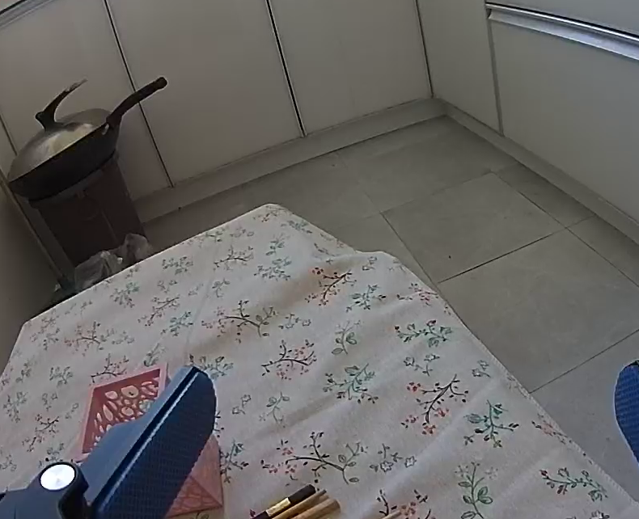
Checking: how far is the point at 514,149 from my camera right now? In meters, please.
About 1.102 metres.
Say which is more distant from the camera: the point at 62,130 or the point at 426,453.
Farther: the point at 62,130
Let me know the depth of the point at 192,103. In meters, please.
Estimated at 1.255 metres.
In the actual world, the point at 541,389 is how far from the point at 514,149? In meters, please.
The distance is about 0.663 metres.
